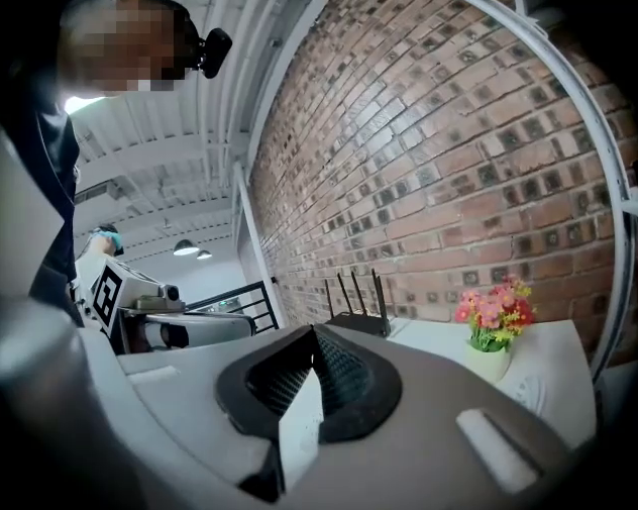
Measure the straight-line distance from pixel (355, 204) to pixel (223, 233). (Unit: mm) Roughly is fine.
About 4501 millimeters.

Could you estimate how far pixel (375, 205) is from the camera (mm)? Roughly is fine.
About 509 millimeters.

Pixel (451, 209) is it farther from camera than pixel (346, 265)?
No.

Please identify which of pixel (223, 233) and pixel (237, 149) is nearest the camera.
Pixel (237, 149).

Report the point-to-point distance between pixel (361, 330) and pixel (375, 205). (Unit: mm) Roughly is fine.
About 434 millimeters.

What's the depth to pixel (355, 204) (mm)? Roughly is fine.
About 579 millimeters.

